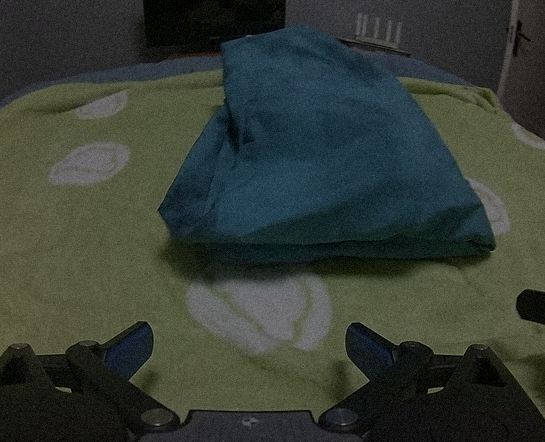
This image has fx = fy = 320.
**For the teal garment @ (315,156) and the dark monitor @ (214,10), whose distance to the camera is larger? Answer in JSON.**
{"value": "dark monitor"}

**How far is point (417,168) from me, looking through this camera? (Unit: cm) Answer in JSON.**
{"value_cm": 26.0}

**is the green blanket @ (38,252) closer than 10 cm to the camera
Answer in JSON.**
{"value": false}

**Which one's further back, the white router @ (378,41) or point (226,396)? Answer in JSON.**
{"value": "white router @ (378,41)"}

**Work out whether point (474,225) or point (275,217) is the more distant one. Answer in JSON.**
{"value": "point (474,225)"}

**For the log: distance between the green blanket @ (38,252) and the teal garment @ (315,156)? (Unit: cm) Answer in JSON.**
{"value_cm": 29.6}

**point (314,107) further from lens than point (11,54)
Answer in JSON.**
{"value": false}

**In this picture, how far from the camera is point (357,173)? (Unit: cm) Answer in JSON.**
{"value_cm": 25.8}

